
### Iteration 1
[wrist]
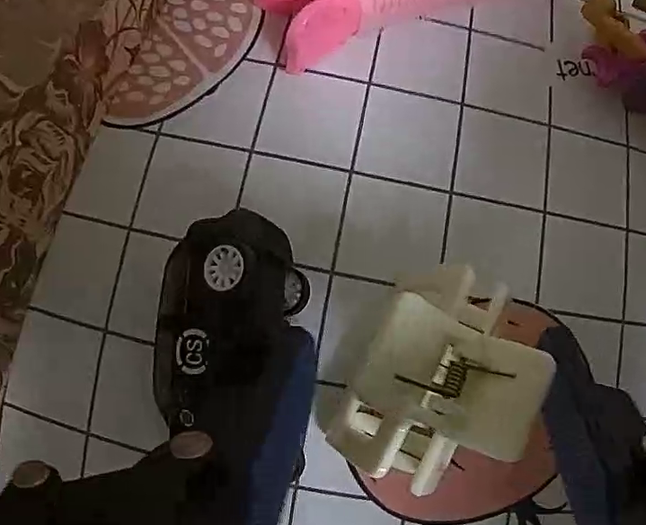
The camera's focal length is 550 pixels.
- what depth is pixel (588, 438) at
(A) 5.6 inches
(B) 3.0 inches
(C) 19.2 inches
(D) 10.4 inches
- B

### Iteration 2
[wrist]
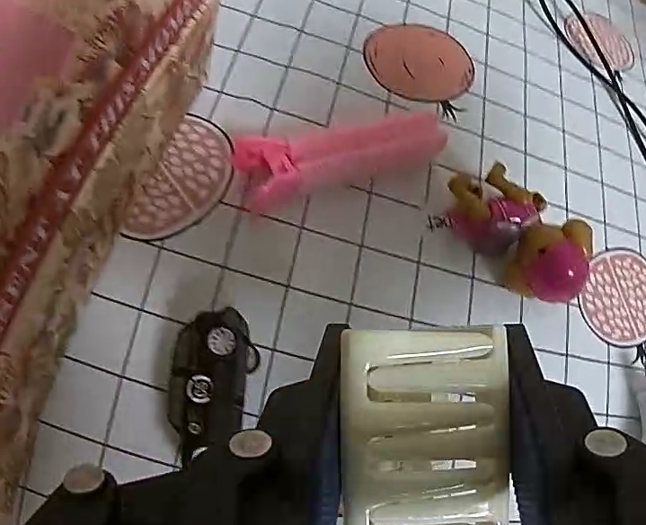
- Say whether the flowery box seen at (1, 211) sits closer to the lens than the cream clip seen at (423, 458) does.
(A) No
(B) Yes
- A
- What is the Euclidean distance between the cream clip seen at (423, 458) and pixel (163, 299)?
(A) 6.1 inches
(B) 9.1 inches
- A
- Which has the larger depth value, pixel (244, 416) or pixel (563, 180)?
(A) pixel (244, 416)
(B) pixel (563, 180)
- B
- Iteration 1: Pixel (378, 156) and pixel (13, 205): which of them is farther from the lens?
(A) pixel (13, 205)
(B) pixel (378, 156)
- B

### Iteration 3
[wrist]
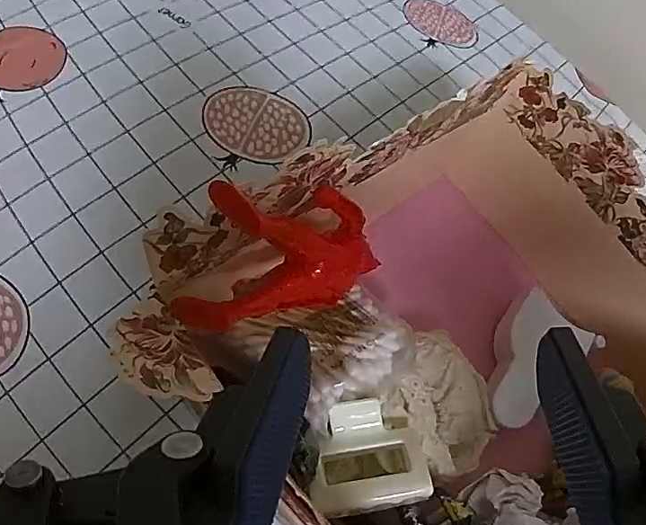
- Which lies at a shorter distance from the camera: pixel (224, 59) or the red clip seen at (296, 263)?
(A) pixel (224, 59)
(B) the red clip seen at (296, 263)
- B
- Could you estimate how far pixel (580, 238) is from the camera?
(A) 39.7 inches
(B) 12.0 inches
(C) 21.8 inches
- B
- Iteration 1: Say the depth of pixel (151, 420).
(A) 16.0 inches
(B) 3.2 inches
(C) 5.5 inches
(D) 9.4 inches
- C
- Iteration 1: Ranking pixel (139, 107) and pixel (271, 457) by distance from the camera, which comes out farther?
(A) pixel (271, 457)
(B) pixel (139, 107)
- B
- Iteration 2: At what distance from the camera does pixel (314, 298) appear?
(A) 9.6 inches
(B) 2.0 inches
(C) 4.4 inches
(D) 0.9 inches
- A
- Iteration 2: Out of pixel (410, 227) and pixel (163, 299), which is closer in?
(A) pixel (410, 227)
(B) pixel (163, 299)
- B
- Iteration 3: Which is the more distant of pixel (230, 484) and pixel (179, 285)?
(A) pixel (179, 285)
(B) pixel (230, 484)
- A
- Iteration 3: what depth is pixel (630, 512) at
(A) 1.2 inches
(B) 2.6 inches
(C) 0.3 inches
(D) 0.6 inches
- B
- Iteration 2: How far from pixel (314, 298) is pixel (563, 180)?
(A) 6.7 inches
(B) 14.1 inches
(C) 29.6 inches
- A
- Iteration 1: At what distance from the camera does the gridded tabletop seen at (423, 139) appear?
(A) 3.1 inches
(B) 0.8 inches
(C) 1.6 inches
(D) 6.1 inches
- D
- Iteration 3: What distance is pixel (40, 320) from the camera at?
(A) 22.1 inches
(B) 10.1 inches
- B
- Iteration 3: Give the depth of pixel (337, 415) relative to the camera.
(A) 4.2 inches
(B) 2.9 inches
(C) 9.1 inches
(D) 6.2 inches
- C
